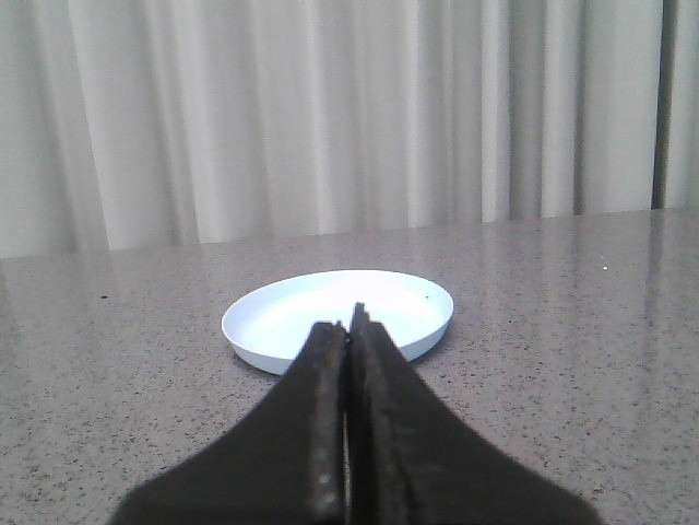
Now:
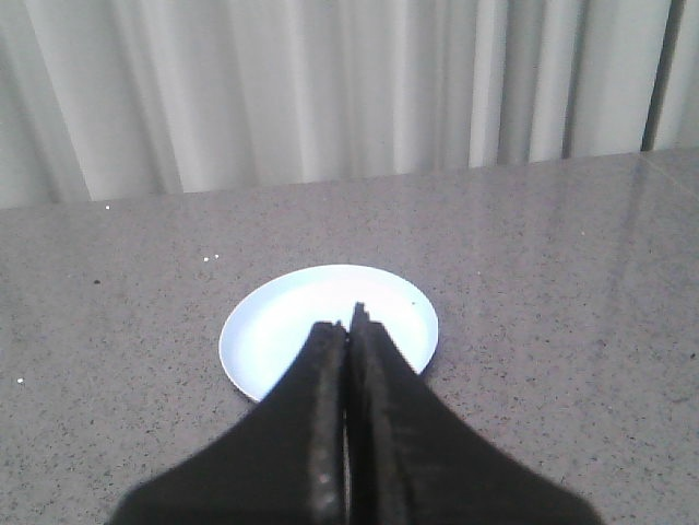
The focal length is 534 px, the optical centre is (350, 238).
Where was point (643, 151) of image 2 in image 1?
[656, 208]
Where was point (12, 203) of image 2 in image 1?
[32, 253]
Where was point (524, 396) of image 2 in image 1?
[551, 360]
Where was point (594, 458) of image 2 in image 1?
[636, 402]
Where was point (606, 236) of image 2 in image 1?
[627, 258]
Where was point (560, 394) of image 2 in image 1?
[591, 358]
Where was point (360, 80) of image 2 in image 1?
[376, 137]
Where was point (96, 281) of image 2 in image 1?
[103, 296]
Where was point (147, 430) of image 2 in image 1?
[135, 390]
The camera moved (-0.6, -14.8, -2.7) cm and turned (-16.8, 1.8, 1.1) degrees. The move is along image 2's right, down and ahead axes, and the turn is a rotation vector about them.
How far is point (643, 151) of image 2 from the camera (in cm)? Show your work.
In image 1: (656, 208)
Lens distortion: small
Without the rotation = (656, 208) rotated by (16.8, -1.8, -1.1) degrees = (650, 39)
Parallax in y = 39 − 151 = -112 px
Pixels from centre = 39 − 238 = -199 px
Depth = (focal length × move down − pixels from centre × move ahead) ÷ parallax = (534 × (-14.8) − (-199) × (-2.7)) ÷ (-112) = (-7903.2 − 537.3) ÷ (-112) = -8440.5 ÷ (-112) = 75.4 cm
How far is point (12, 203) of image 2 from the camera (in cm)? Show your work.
In image 1: (32, 253)
Lens distortion: small
Without the rotation = (32, 253) rotated by (16.8, -1.8, -1.1) degrees = (-4, 98)
Parallax in y = 98 − 203 = -105 px
Pixels from centre = 98 − 238 = -140 px
Depth = (focal length × move down − pixels from centre × move ahead) ÷ parallax = (534 × (-14.8) − (-140) × (-2.7)) ÷ (-105) = (-7903.2 − 378) ÷ (-105) = -8281.2 ÷ (-105) = 78.9 cm
